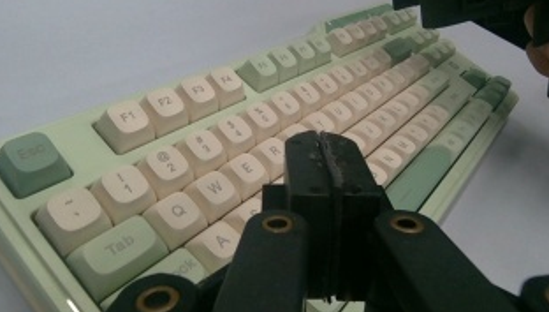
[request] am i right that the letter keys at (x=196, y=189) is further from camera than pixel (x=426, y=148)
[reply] No
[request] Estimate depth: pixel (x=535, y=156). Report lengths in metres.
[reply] 0.310 m
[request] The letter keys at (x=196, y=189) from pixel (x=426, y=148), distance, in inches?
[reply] 5.6 in
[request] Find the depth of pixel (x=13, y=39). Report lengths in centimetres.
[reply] 22.6 cm
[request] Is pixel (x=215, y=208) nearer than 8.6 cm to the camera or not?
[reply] No
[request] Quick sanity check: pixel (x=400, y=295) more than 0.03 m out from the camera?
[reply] Yes
